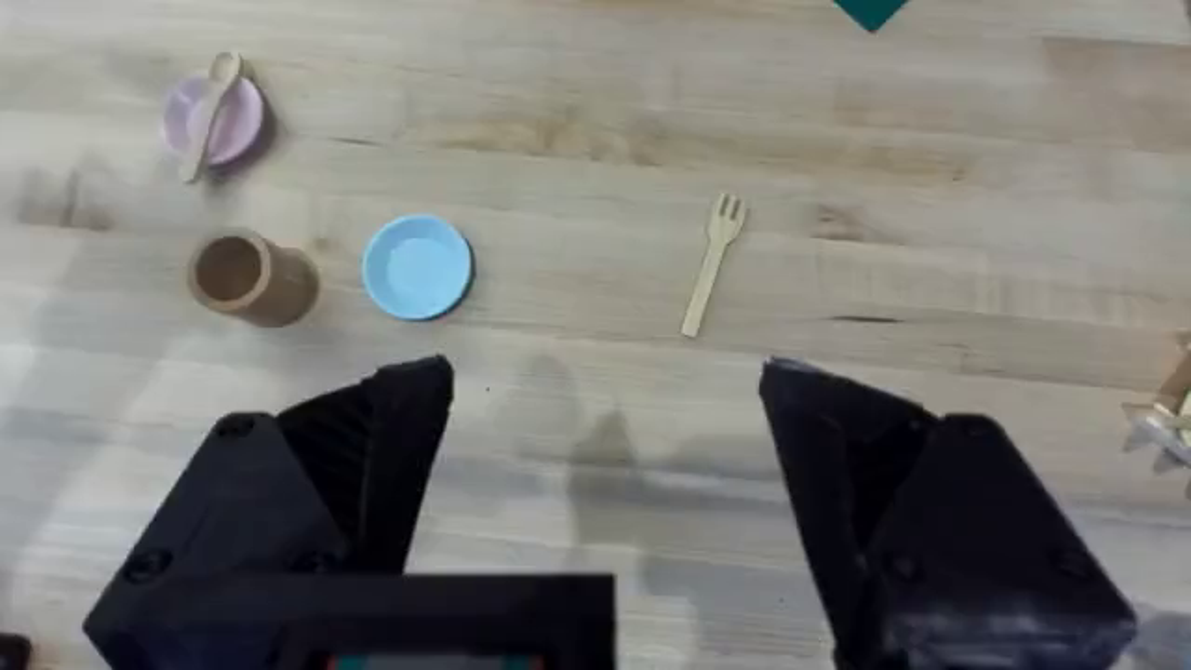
### The brown container near (254, 278): how wide?
[A] 4.5 in
[B] 2.2 in
[C] 1.1 in
[B]

### Before I do anything, I need to know how wide the light-blue plate near (415, 263) is.
[A] 4.9 in
[B] 7.8 in
[C] 3.0 in
[C]

### Taking depth into account, what's the distance between the pink plate near (242, 112) and the light-blue plate near (415, 263)?
[A] 11.7 in
[B] 7.3 in
[B]

